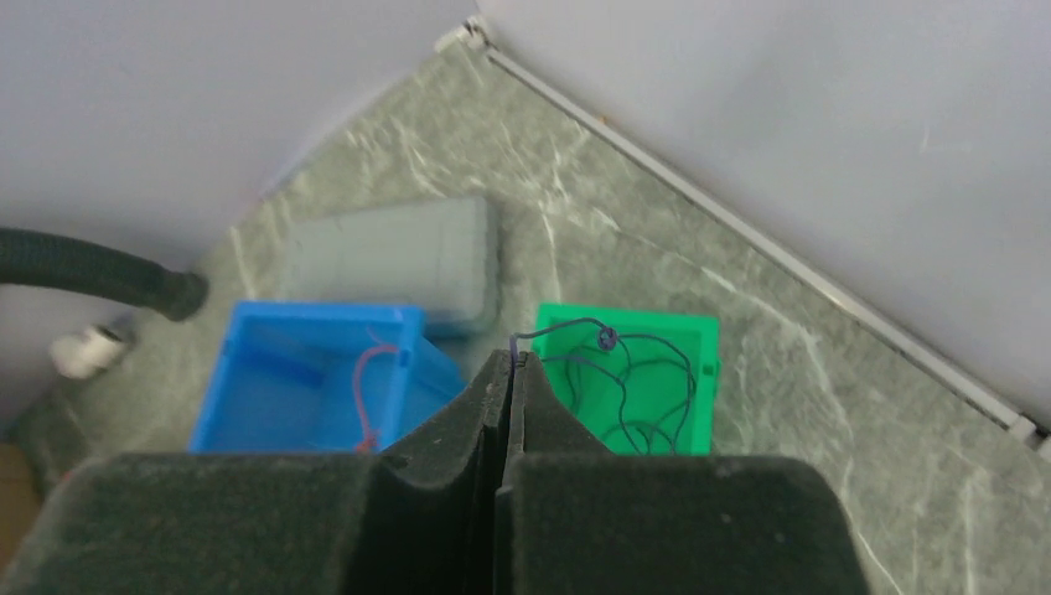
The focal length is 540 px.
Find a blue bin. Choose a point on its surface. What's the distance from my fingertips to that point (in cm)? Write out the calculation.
Where the fingertips would meet: pixel (514, 362), depth ~ 14.9 cm
Blue bin: pixel (279, 408), depth ~ 42.5 cm
Forward = object depth - fingertip depth = 42.5 - 14.9 = 27.6 cm
Right of the fingertips ~ -19.7 cm
Down from the fingertips ~ 7.1 cm
Distance = sqrt(forward**2 + right**2 + down**2) = sqrt(27.6**2 + (-19.7)**2 + 7.1**2) = 34.6 cm
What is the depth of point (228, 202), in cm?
57.0
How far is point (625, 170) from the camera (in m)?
0.492
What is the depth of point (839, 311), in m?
0.403
